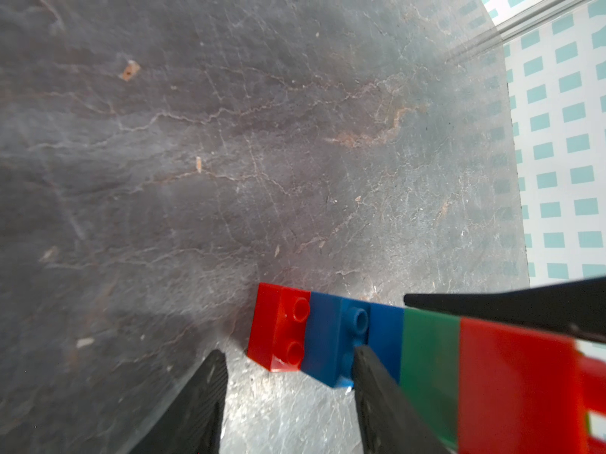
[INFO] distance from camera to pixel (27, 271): 6.9 cm
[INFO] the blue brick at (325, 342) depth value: 10.4 cm
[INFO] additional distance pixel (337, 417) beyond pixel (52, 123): 7.7 cm
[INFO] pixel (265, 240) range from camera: 12.6 cm
